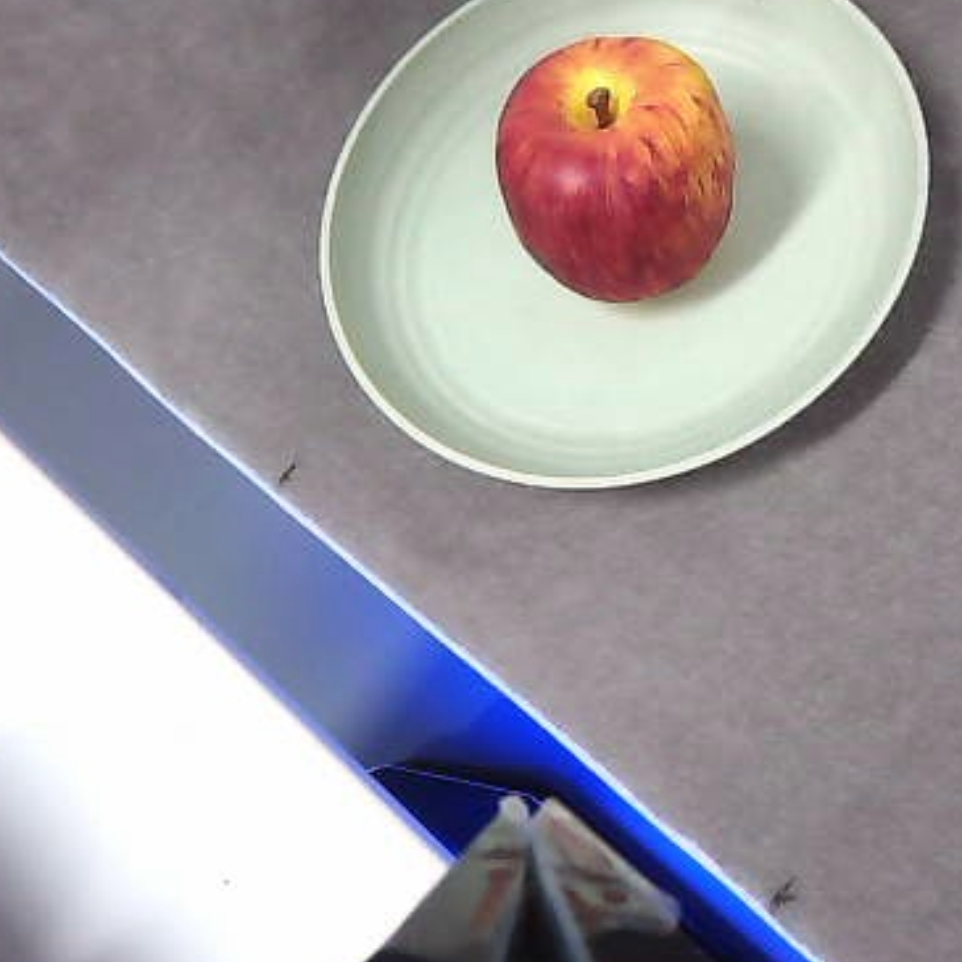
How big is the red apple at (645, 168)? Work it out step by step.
Physical span ≈ 7.0 cm
Opposite edges: (499, 168), (734, 168)
Apparent span = 734 - 499 = 235 px
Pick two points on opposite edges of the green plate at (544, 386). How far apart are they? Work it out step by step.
Physical span ≈ 20.0 cm
Opposite edges: (322, 235), (918, 235)
Apparent span = 918 - 322 = 596 px
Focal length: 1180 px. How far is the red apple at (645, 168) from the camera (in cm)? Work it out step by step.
Depth = focal length * physical span / apparent span = 1180 * 7.0 / 235 = 35.1 cm
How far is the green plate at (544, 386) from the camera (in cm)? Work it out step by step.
Depth = focal length * physical span / apparent span = 1180 * 20.0 / 596 = 39.6 cm
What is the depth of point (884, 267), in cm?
36.4
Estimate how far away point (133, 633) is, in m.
0.412
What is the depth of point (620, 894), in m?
0.109
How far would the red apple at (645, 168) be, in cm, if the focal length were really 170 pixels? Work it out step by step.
Depth = focal length * physical span / apparent span = 170 * 7.0 / 235 = 5.1 cm
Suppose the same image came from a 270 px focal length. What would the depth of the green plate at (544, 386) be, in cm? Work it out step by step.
Depth = focal length * physical span / apparent span = 270 * 20.0 / 596 = 9.1 cm
